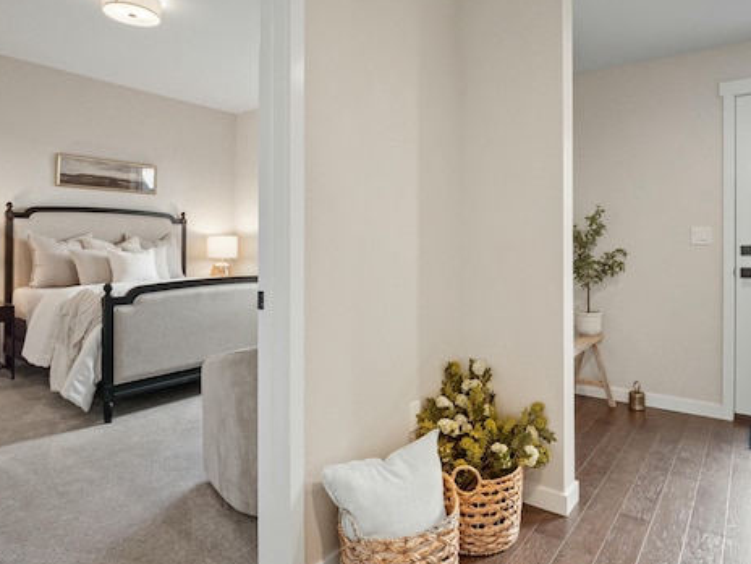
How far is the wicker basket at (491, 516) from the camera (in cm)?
177.1
